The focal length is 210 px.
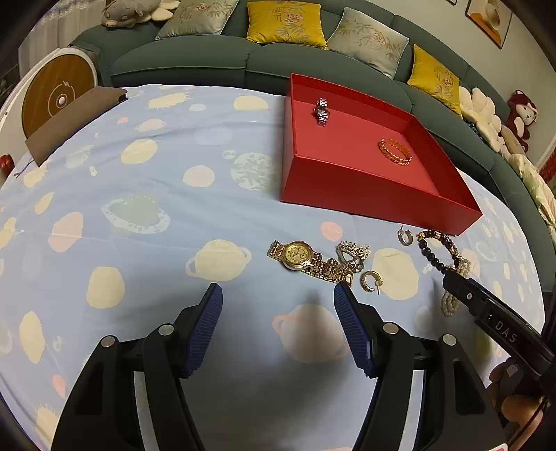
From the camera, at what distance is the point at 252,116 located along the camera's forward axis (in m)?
0.252

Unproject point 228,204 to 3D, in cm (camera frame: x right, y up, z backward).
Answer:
(-4.1, 2.3, -16.9)

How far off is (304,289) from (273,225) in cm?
5.5

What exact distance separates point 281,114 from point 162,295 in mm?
265

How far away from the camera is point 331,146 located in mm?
244

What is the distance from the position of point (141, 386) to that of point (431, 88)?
1.495 meters

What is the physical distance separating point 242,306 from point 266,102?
29.1 cm

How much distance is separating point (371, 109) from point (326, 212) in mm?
261

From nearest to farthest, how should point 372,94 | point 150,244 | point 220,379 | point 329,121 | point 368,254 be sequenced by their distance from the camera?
1. point 220,379
2. point 150,244
3. point 368,254
4. point 329,121
5. point 372,94

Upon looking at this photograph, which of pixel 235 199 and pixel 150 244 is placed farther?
pixel 235 199

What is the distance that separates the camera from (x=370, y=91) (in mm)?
656

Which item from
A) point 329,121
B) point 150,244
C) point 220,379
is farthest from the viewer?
point 329,121

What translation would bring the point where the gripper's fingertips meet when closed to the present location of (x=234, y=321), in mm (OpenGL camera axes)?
(-27, -20, 8)

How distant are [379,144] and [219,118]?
0.227 metres

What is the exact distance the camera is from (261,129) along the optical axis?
0.777 feet

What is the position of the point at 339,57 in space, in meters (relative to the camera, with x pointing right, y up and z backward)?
(0.282, 0.827, -0.729)

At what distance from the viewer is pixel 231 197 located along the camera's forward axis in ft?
0.571

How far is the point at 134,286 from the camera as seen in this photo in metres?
0.118

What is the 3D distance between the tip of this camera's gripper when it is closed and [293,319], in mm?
23

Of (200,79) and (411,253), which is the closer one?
(411,253)

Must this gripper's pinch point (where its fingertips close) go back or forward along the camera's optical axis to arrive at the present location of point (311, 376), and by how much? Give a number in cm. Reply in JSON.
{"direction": "back", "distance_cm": 1.9}

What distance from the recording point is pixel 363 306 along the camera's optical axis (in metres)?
0.092

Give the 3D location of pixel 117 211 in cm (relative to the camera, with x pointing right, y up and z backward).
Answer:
(-13.7, 1.9, -14.4)

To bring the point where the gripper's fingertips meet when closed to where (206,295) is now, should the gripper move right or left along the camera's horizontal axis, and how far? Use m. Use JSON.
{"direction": "left", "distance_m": 0.036}

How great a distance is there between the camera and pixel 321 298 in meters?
0.142

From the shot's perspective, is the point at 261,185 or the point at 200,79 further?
the point at 200,79

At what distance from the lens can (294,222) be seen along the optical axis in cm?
17.2
